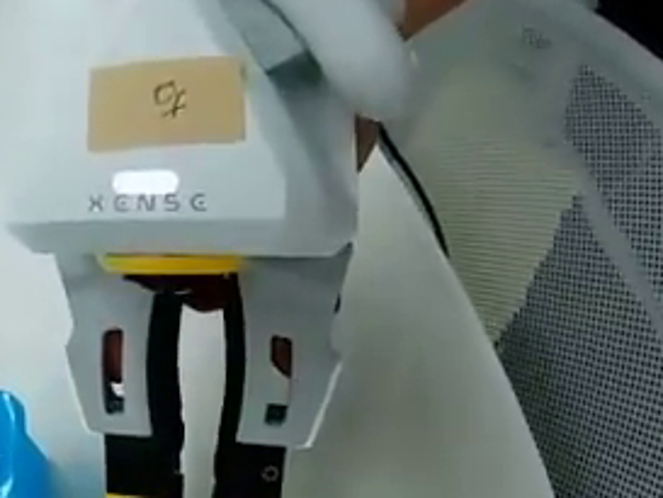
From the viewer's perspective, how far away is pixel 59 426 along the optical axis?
0.681ft

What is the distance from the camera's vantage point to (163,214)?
7.5 cm

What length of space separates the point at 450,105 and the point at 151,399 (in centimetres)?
31.5

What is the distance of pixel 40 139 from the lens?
0.074 meters

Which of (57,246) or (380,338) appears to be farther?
(380,338)

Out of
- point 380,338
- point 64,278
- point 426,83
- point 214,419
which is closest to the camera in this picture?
point 64,278

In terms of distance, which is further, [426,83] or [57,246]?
[426,83]

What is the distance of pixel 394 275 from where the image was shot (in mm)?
302

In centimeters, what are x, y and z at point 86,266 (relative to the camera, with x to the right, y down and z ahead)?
(-7.1, 0.4, 13.7)

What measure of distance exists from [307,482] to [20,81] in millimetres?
444

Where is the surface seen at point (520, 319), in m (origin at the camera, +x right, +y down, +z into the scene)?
(0.148, 0.049, 0.373)

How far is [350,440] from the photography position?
23.0 centimetres

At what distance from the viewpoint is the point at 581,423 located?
0.267m

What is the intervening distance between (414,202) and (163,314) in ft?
0.769

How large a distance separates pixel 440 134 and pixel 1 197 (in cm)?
32.9

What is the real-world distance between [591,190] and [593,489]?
17.7 cm

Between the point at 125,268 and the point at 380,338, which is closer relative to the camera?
the point at 125,268

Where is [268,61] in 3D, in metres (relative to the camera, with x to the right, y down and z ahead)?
(-0.009, -0.032, 0.083)

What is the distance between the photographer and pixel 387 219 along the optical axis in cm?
33.3

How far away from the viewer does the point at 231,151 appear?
7.8 centimetres

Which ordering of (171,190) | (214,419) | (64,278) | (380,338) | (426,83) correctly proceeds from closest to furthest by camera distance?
1. (171,190)
2. (64,278)
3. (214,419)
4. (380,338)
5. (426,83)

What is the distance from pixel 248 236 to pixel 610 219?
27.7cm

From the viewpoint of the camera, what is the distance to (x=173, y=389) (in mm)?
157
